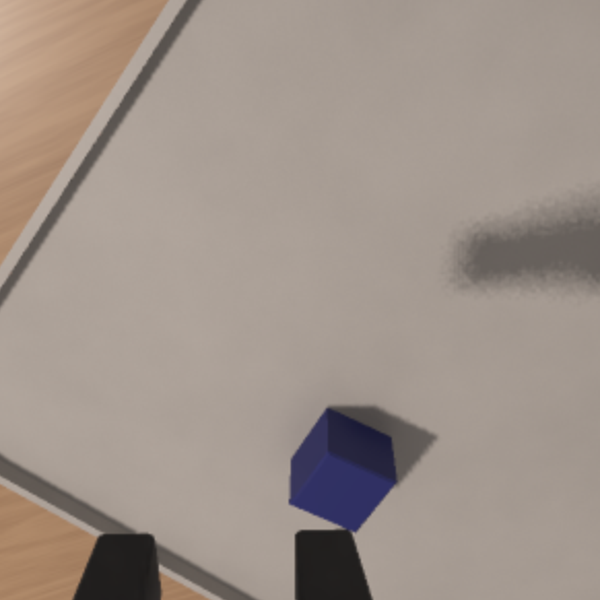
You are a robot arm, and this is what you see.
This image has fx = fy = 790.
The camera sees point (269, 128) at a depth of 22.1 cm.
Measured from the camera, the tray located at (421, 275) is 24.0 cm away.
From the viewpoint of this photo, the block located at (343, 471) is 24.2 cm away.
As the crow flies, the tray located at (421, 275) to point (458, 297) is 1.4 cm.
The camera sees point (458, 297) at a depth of 24.3 cm.
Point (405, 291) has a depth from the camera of 24.2 cm.
